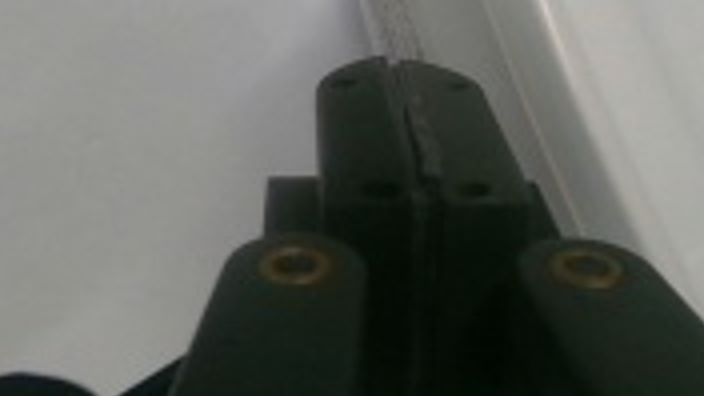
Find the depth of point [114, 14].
Around 14 cm.
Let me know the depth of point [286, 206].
Roughly 9 cm.
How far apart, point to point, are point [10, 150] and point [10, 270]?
About 2 cm, straight-line.
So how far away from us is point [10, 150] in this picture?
14 cm.
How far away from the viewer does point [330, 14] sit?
15 cm, roughly.
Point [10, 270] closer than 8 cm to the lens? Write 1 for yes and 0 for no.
0
